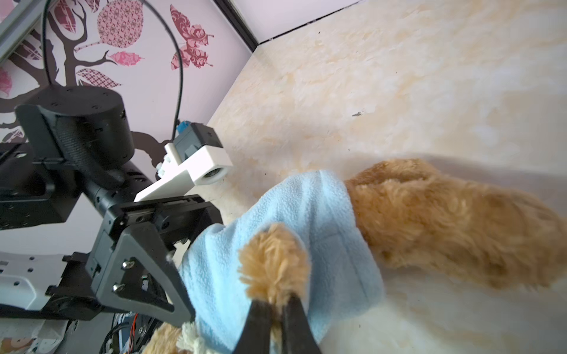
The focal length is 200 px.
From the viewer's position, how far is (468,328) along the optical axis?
0.144 m

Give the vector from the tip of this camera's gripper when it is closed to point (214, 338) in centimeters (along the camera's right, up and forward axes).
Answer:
(-3.9, -5.4, 3.6)

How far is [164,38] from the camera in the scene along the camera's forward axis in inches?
24.62

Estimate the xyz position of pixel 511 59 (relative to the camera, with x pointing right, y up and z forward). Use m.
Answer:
(0.247, 0.106, 0.208)

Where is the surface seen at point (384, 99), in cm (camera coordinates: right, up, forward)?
(15.6, 9.0, 28.2)

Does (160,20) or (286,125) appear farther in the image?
(160,20)

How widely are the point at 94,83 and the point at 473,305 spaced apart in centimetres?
81.9

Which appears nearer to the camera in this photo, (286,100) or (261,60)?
(286,100)

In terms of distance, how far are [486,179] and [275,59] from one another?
550 millimetres

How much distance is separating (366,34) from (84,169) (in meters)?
0.468

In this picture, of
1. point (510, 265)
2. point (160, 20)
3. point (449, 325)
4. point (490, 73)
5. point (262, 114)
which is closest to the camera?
point (510, 265)

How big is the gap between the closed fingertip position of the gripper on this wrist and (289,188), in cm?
5.0

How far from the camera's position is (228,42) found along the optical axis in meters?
0.749

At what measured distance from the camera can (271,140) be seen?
0.405 meters

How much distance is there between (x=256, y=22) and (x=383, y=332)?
0.831m

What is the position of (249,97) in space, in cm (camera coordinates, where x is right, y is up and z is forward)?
(-7.4, 19.0, 57.4)

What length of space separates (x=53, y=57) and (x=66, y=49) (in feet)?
0.115

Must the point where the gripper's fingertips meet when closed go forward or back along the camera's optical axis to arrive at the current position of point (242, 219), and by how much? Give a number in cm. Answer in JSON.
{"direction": "forward", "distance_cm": 3.8}

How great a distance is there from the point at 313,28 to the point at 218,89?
0.395 metres

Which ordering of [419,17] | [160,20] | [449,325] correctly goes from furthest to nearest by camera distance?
[160,20] → [419,17] → [449,325]

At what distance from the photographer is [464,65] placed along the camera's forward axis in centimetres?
23.5

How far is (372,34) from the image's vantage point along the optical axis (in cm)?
36.7

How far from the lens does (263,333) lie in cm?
6.1

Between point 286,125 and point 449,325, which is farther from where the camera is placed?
point 286,125

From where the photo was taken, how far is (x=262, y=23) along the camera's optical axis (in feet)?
2.281

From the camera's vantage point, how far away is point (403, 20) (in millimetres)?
334

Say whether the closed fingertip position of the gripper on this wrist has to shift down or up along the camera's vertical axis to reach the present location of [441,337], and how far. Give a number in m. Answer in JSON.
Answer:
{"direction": "down", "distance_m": 0.069}
